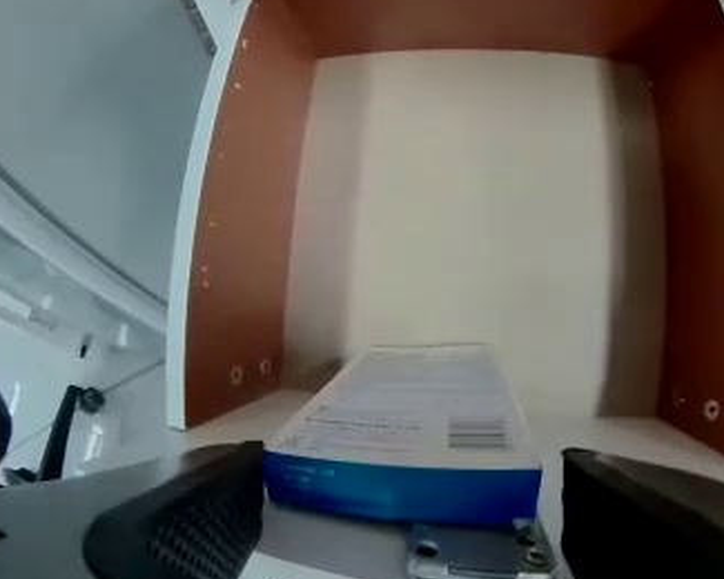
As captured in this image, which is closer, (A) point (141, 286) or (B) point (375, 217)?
(B) point (375, 217)

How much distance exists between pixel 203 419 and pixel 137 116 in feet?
1.895

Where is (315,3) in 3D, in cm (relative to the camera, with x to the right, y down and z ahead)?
(-4.3, -21.9, 21.2)

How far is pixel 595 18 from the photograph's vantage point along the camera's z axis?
0.560ft

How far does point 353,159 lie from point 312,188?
0.038m

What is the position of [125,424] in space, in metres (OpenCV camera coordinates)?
(-0.512, 0.287, 0.636)

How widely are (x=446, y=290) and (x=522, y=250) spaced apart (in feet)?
0.198

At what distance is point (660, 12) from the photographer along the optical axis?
141mm

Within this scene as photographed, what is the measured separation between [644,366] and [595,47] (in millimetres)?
255

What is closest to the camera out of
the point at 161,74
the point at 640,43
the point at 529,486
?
the point at 529,486

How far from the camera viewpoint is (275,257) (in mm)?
241

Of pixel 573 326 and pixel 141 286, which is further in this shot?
pixel 141 286

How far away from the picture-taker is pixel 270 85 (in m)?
0.210

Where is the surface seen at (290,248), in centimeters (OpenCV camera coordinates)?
(-5.6, -3.2, 26.0)

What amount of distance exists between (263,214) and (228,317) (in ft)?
0.241

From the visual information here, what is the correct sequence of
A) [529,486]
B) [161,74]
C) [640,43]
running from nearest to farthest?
[529,486] → [640,43] → [161,74]

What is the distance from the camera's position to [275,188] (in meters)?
0.233

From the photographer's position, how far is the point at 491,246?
0.721ft

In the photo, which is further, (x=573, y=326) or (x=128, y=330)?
(x=128, y=330)

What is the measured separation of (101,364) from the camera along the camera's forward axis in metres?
0.533

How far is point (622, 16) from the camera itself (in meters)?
0.159

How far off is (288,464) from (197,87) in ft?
2.577

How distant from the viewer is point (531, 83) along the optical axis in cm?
21.5
